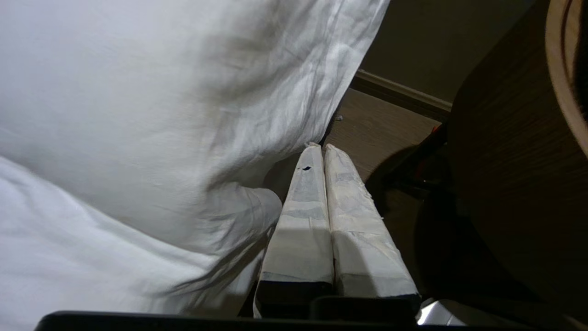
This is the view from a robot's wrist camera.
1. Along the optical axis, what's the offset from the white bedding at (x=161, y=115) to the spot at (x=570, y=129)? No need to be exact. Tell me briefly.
Depth difference is 57 mm.
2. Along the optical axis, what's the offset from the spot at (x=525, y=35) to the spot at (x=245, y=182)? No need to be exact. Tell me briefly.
Depth difference is -45 mm.
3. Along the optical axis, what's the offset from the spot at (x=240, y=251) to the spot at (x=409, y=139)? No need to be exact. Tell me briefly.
Depth difference is 665 mm.
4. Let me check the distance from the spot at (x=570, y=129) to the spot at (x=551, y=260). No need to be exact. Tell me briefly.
Roughly 130 mm.
